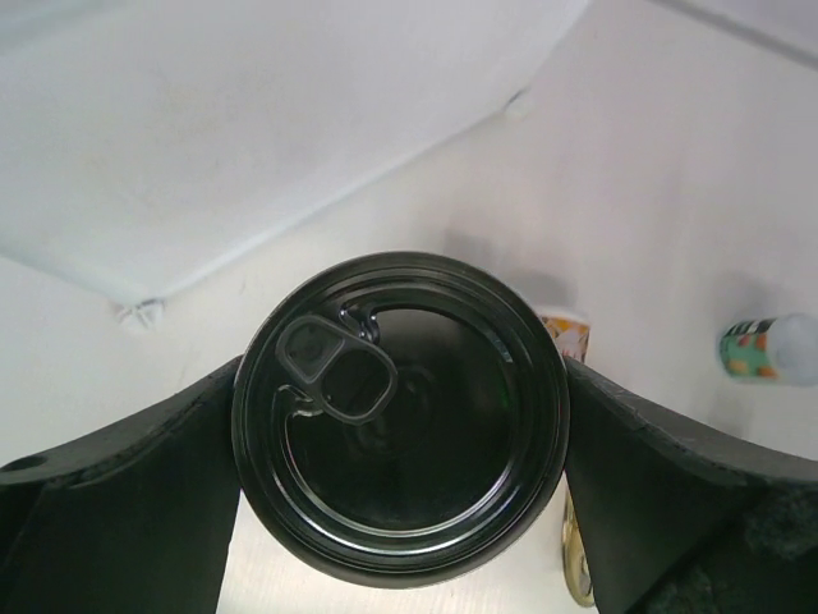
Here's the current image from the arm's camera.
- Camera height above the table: 44.2 cm
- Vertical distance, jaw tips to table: 29.4 cm
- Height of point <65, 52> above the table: 29.0 cm
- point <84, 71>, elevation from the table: 28.0 cm
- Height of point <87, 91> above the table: 27.2 cm
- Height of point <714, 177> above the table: 0.0 cm
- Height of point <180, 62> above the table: 26.6 cm
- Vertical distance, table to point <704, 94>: 0.0 cm
